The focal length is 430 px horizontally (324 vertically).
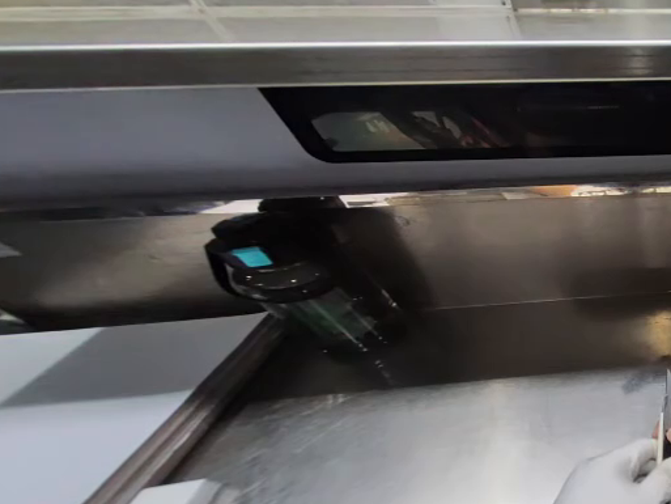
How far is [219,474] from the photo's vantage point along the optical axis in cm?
56.9

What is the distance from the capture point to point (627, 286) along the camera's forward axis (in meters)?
0.79

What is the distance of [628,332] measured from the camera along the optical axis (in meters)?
0.75

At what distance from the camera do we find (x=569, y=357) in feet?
2.54

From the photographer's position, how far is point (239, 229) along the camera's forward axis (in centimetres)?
56.2

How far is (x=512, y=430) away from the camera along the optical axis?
437mm

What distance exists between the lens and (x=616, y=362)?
73.8cm

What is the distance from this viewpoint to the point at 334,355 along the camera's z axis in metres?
0.69

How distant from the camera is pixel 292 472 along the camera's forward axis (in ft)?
1.75
